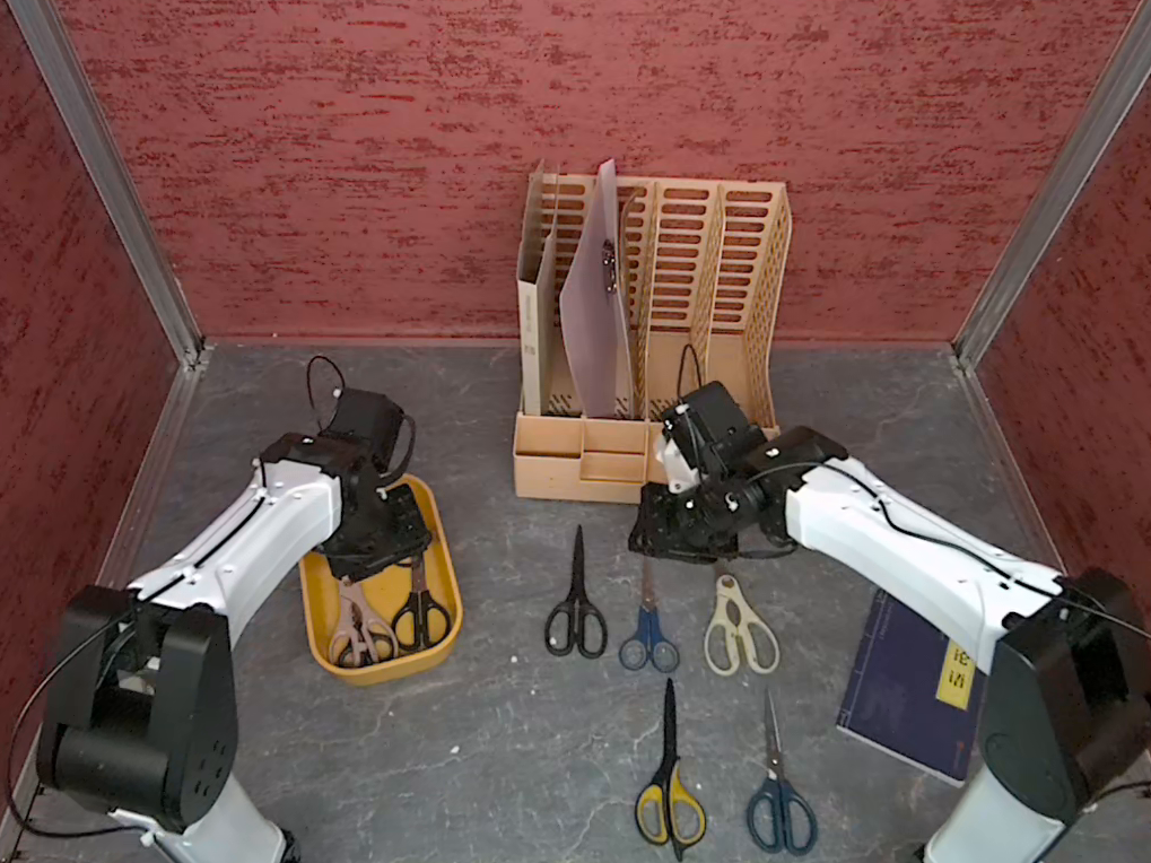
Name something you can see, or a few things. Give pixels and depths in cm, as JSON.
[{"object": "yellow black handled scissors", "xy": [668, 812], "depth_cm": 81.4}, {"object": "blue handled small scissors", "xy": [650, 642], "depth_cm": 93.3}, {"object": "dark blue handled scissors", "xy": [777, 816], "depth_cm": 81.4}, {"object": "cream handled kitchen scissors", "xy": [738, 632], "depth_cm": 93.3}, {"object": "beige folder in organizer", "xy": [533, 369], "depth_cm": 96.2}, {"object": "lilac folder in organizer", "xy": [602, 372], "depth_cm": 109.9}]
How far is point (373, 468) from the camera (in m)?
0.695
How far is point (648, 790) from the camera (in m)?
0.830
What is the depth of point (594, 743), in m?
0.866
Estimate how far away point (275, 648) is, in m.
0.924
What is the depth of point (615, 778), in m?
0.842
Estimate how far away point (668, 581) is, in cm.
98.1
